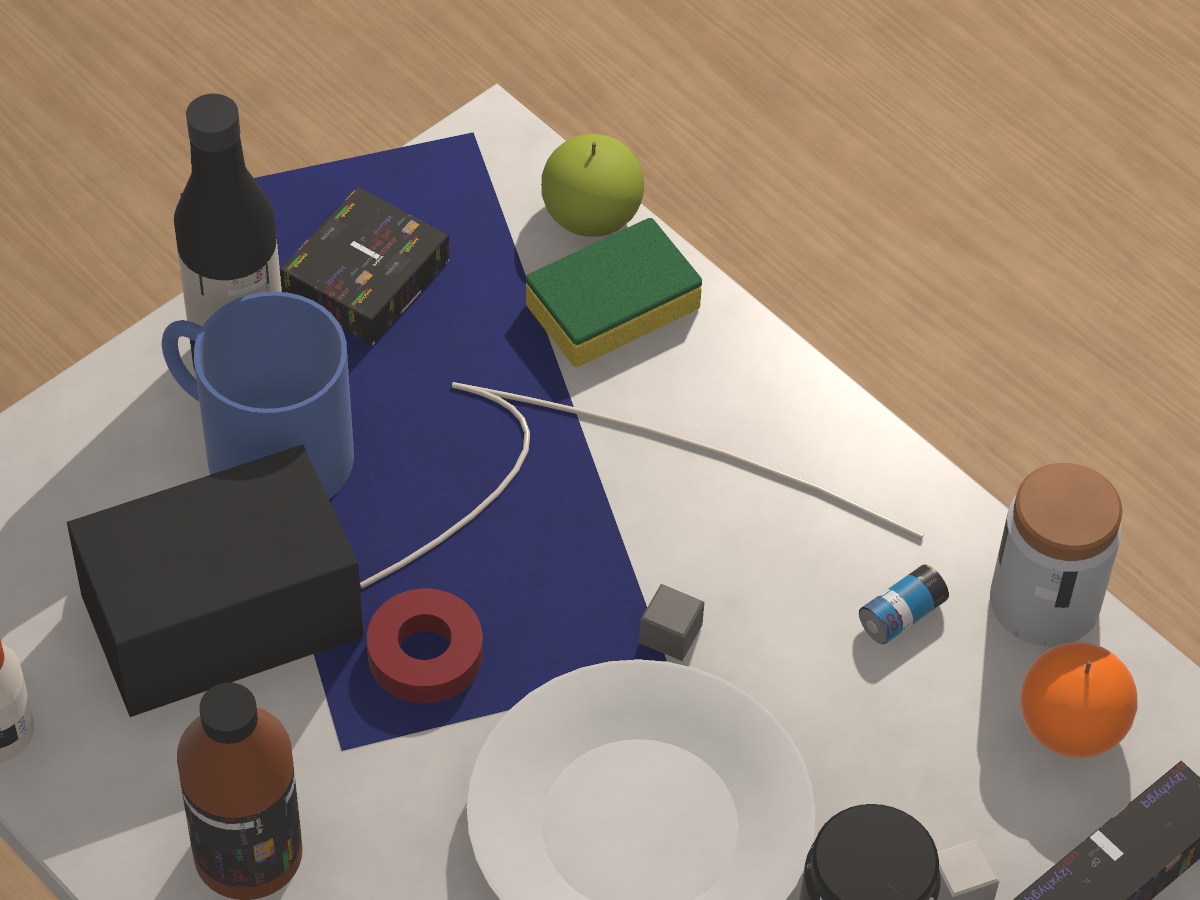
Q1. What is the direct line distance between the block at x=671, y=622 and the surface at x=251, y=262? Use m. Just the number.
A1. 0.33

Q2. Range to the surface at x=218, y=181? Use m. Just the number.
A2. 1.83

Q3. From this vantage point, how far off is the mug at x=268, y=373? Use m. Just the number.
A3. 1.95

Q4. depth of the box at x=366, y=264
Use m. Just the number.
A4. 2.00

